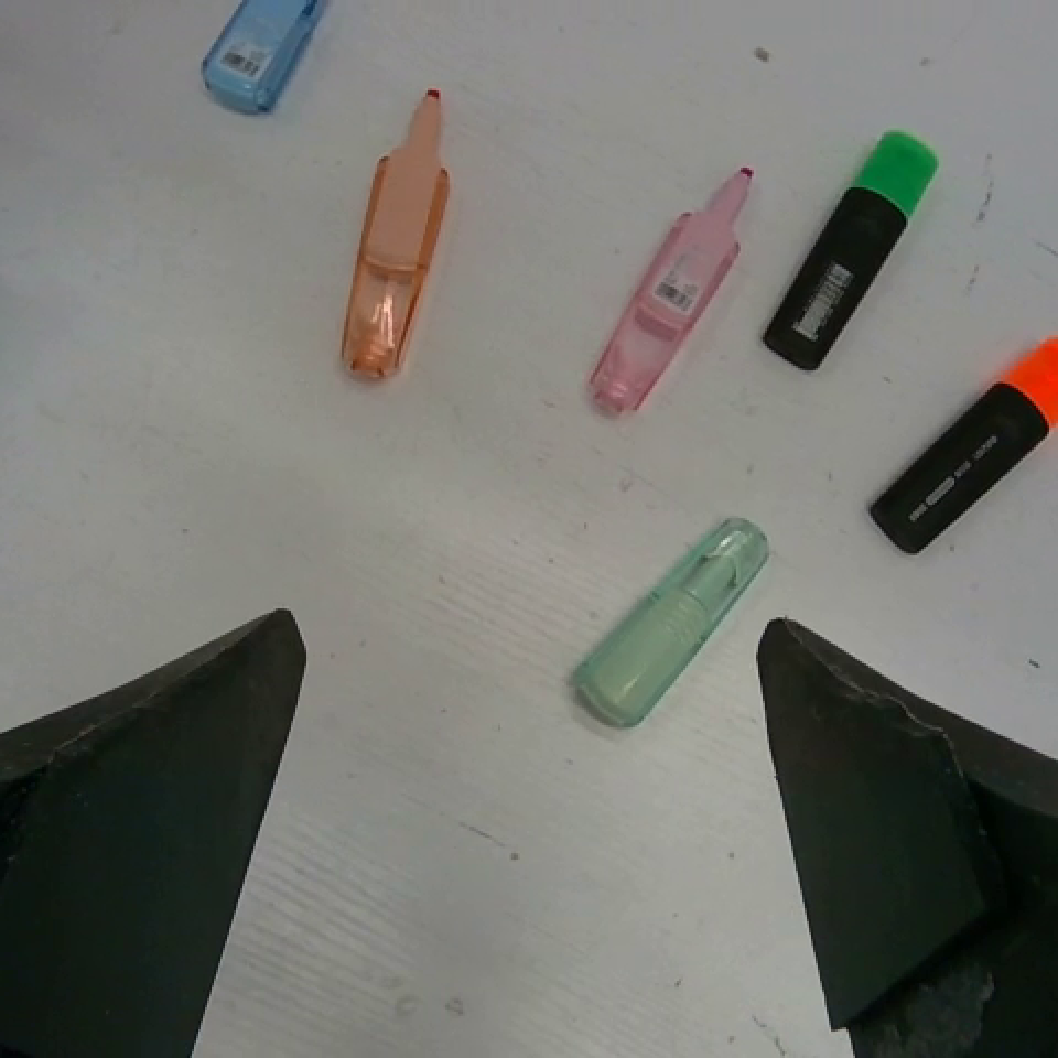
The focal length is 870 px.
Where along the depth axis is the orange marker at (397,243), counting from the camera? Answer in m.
0.306 m

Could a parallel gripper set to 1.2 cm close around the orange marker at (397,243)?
nope

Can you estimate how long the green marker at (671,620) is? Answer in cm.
8.7 cm

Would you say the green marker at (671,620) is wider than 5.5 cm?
nope

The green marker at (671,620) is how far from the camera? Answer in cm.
29.1 cm

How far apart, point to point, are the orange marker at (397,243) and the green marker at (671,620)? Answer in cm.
16.4 cm

